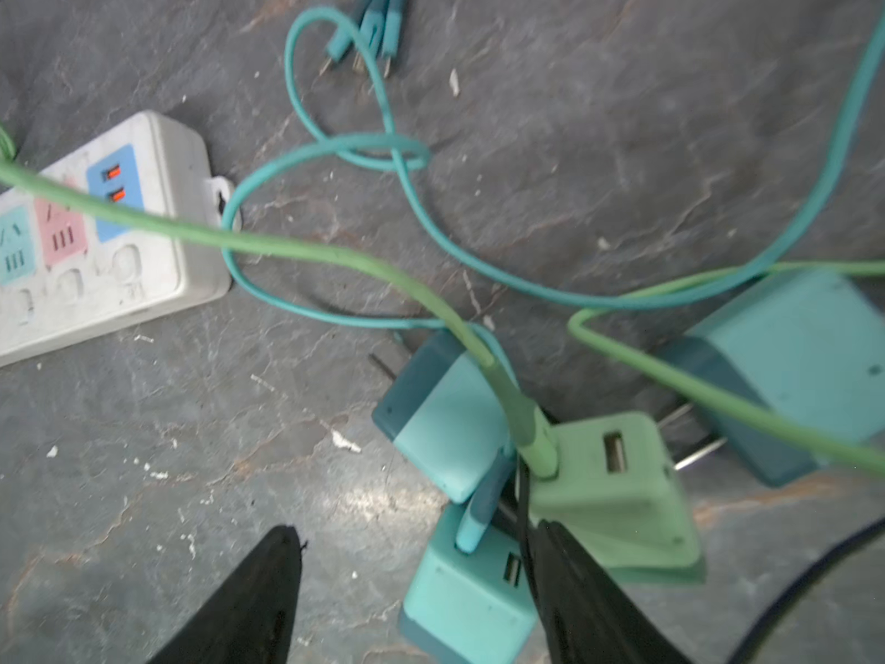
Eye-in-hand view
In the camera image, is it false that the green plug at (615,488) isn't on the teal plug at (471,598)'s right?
yes
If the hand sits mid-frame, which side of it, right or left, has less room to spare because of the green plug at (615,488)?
right
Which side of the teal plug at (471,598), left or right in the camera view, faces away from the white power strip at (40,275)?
right
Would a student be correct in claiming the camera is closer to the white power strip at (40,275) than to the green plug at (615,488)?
no
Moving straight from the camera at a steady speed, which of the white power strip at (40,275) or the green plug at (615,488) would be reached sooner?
the green plug
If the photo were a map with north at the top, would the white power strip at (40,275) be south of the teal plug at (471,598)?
no
